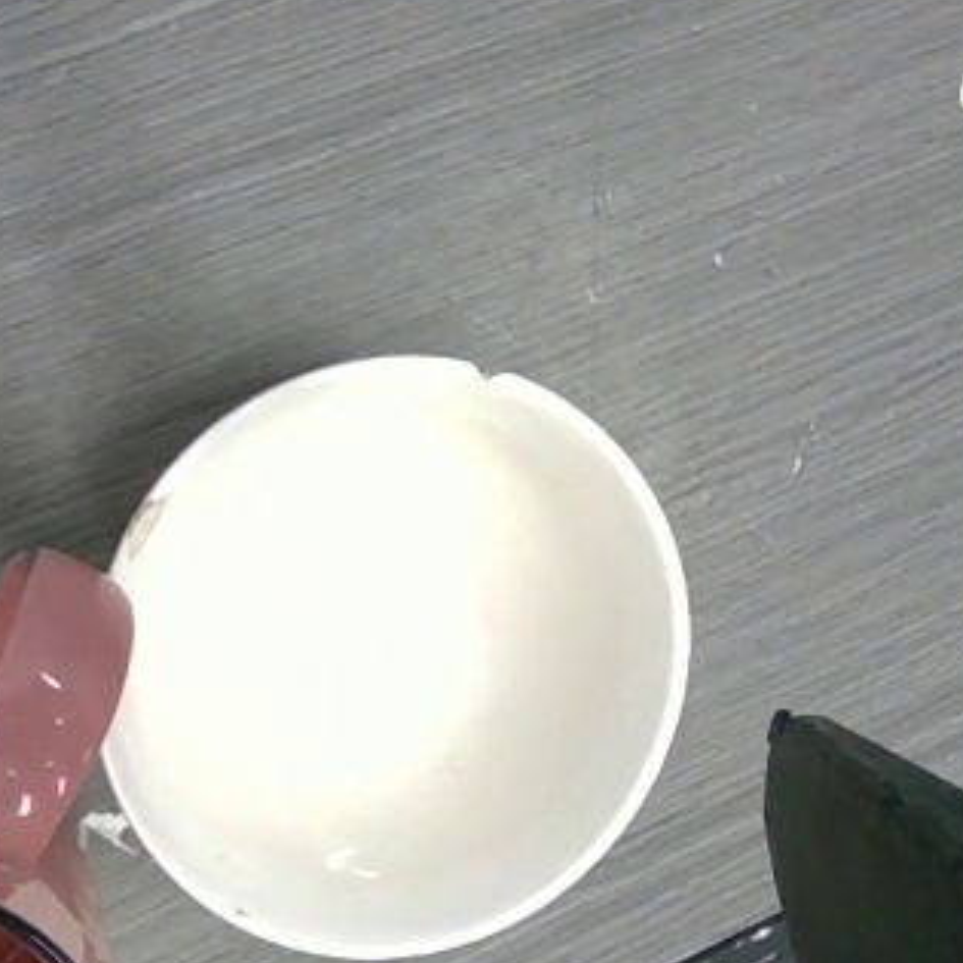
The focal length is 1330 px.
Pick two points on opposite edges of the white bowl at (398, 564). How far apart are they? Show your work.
True span ≈ 11.4 cm
Edges: (387, 959), (407, 357)
Apparent span = √((407 − 387)² + (959 − 357)²) = 602 px
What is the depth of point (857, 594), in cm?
34.7
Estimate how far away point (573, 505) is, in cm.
26.7
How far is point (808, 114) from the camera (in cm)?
32.0
